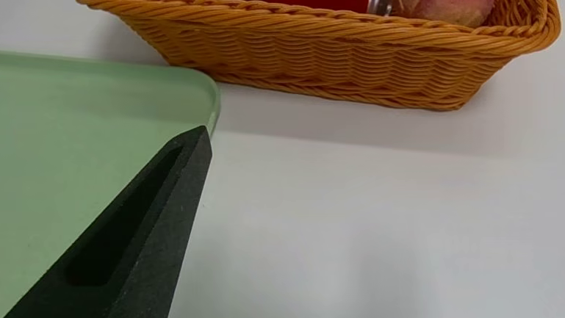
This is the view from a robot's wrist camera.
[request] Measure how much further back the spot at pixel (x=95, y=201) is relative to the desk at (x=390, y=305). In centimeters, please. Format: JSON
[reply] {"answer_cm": 5.5}
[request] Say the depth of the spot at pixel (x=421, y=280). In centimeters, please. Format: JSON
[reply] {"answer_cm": 25.8}
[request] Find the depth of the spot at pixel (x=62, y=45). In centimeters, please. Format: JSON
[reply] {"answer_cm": 41.2}
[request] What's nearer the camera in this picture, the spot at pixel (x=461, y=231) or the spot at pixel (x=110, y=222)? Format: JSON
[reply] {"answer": "spot at pixel (x=110, y=222)"}
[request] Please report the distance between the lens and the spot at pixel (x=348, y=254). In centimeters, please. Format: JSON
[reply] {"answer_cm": 27.2}
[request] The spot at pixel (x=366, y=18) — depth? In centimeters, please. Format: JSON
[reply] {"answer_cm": 27.0}
